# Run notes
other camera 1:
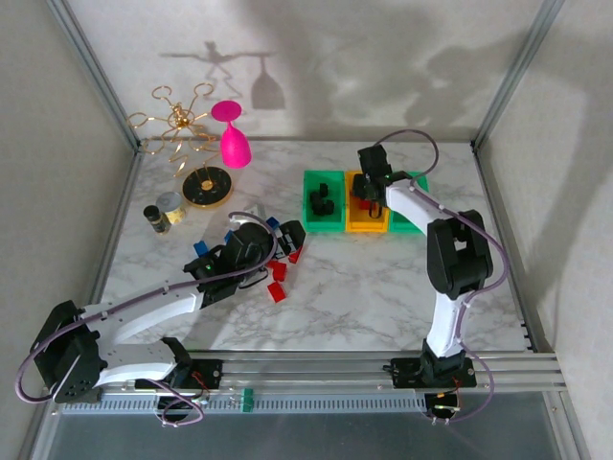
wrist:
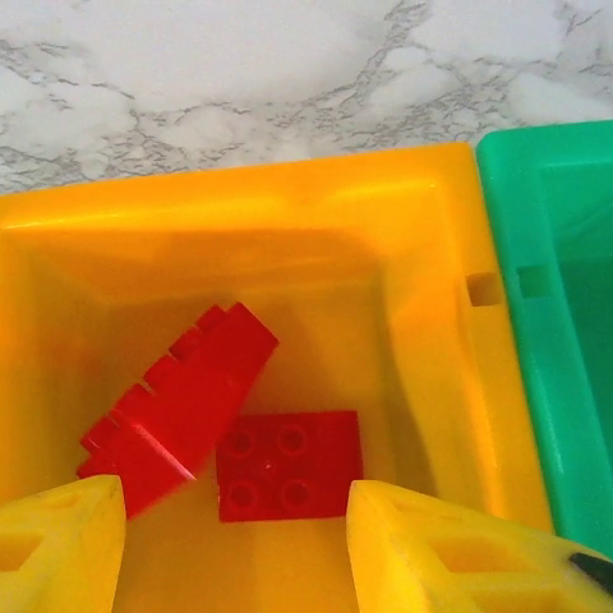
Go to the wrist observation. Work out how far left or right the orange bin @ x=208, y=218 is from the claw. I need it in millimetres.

7 millimetres left

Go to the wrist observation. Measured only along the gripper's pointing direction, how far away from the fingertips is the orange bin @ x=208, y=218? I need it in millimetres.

47 millimetres

